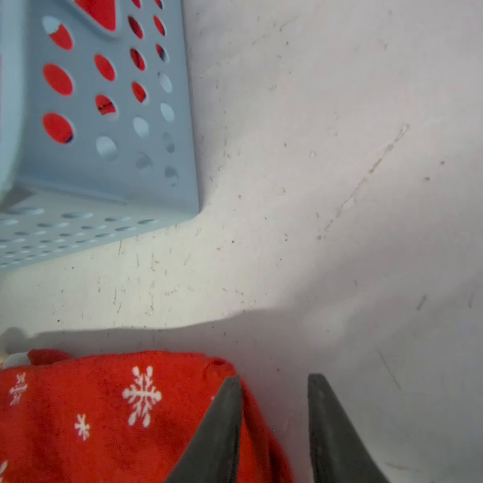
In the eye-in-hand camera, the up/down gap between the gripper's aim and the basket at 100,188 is 0.061 m up.
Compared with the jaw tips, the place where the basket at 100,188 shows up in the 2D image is higher.
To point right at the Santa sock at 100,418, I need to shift 0.084 m left and 0.046 m down.
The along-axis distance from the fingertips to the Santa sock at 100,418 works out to 0.018 m.
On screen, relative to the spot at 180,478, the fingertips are higher.
